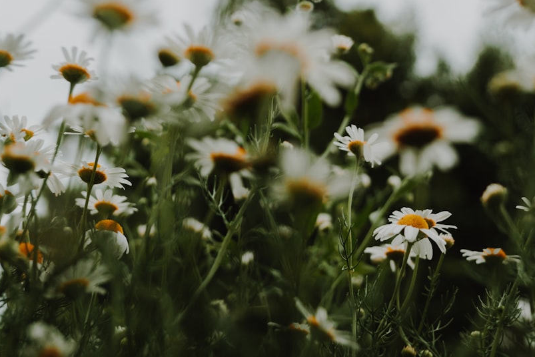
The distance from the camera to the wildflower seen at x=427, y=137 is 0.255 meters.
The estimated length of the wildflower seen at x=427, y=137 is 0.036 meters.
